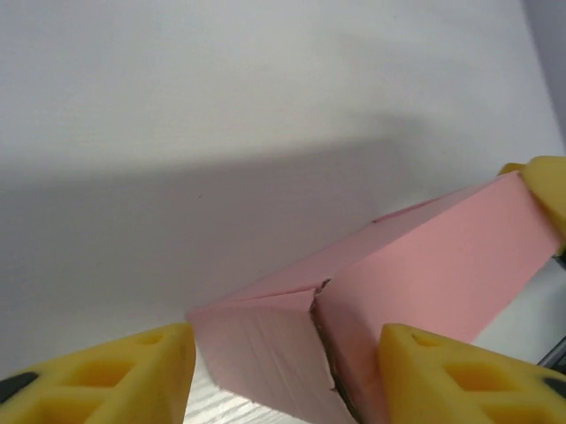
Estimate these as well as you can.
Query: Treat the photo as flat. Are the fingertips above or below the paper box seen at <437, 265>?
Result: below
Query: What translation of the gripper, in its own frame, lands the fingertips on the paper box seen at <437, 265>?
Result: 0.051 meters right / 0.004 meters up / 0.030 meters forward
